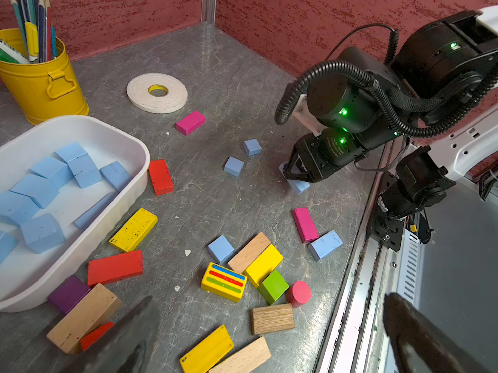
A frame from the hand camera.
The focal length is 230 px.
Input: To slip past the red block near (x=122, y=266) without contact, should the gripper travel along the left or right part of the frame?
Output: right
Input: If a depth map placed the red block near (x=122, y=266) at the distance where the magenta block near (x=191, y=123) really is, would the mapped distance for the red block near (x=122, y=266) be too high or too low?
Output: too high
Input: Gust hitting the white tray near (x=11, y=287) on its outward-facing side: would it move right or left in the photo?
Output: right
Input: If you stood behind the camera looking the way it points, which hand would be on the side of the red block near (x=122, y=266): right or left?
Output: left
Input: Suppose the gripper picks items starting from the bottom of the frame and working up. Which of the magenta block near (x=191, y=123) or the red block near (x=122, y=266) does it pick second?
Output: the magenta block
